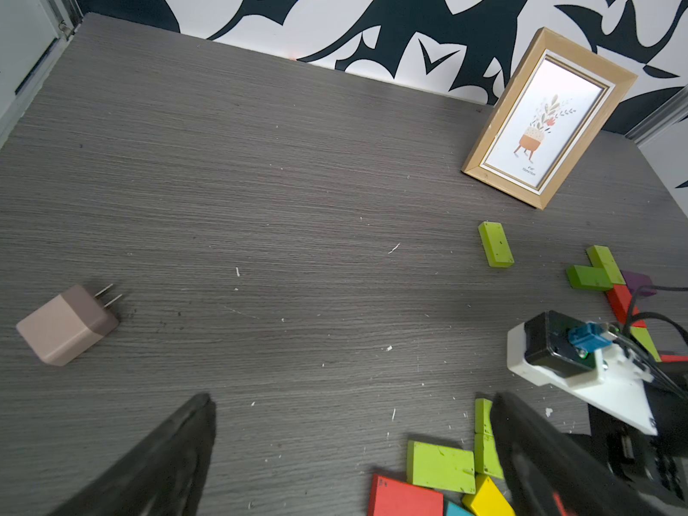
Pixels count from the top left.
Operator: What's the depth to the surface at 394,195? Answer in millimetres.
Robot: 401 mm
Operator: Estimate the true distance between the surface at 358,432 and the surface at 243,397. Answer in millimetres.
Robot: 106 mm
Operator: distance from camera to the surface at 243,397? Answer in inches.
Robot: 10.1 in
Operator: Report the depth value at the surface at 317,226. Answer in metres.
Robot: 0.349 m
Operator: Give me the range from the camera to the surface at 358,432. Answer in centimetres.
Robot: 26.4 cm
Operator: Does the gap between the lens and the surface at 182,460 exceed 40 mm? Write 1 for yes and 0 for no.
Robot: 1
